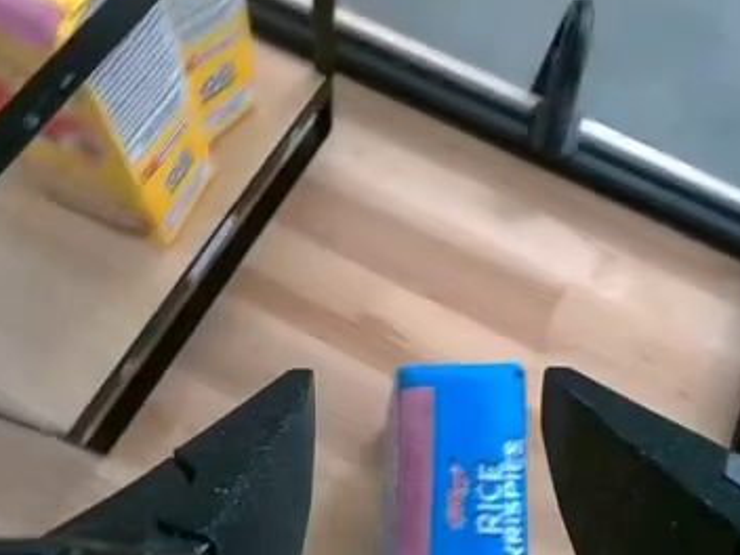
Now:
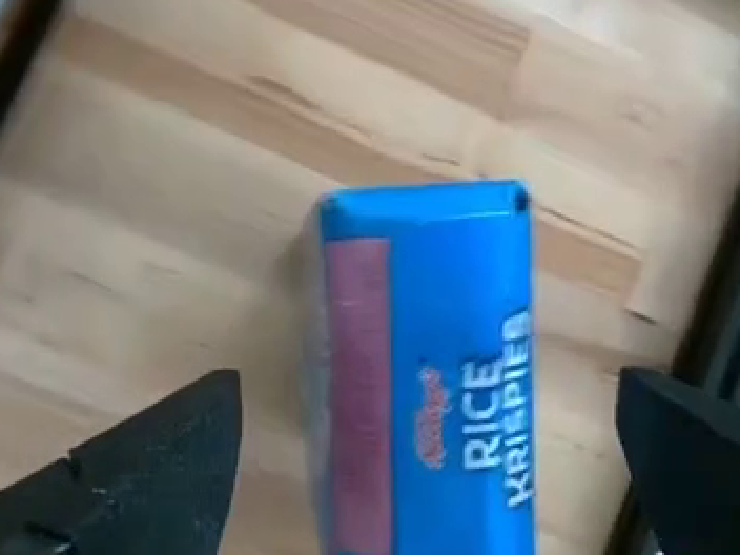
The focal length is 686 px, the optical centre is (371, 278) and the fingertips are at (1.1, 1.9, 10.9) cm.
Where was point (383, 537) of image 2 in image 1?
out of view
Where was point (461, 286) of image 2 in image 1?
[478, 416]
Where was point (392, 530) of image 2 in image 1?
out of view
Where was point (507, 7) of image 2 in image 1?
[545, 275]
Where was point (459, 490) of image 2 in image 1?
[473, 546]
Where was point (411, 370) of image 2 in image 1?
[446, 465]
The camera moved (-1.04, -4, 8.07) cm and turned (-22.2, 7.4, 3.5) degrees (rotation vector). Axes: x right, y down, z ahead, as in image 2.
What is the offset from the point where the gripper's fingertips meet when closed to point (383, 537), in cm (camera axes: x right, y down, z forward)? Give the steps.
In image 1: out of view, so can't triangulate
Depth by eye: about 11.6 cm
Right of the camera = (x - centre x) * depth / focal length = (383 - 371) * 11.6 / 686 = 0.2 cm
Down from the camera = (y - centre y) * depth / focal length = (537 - 278) * 11.6 / 686 = 4.4 cm
Offset = (right, down, depth) - fingertips = (0.2, 4.4, 11.6) - (1.1, 1.9, 10.9) = (-0.9, 2.5, 0.7) cm
If I closed now, would that point be between the fingertips? no
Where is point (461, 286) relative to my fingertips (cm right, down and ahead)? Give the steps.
In image 1: (478, 416)
Lens distortion: small
With the camera's turn undone = (478, 416) rotated by (22.2, -7.4, -3.5) degrees = (387, 143)
Parallax in y = 143 - 286 = -143 px
Pixels from centre = 143 - 278 = -135 px
Depth = (focal length * move down - pixels from centre * move ahead) / parallax = (686 * (-4) - (-135) * 8.07) / (-143) = (-2744 - (-1089.45)) / (-143) = -1654.55 / (-143) = 11.6 cm
Right of the camera = (x - centre x) * depth / focal length = (461 - 371) * 11.6 / 686 = 1.5 cm
Down from the camera = (y - centre y) * depth / focal length = (286 - 278) * 11.6 / 686 = 0.1 cm
Offset = (right, down, depth) - fingertips = (1.5, 0.1, 11.6) - (1.1, 1.9, 10.9) = (0.4, -1.8, 0.7) cm
If I closed now, would that point be between the fingertips? maybe
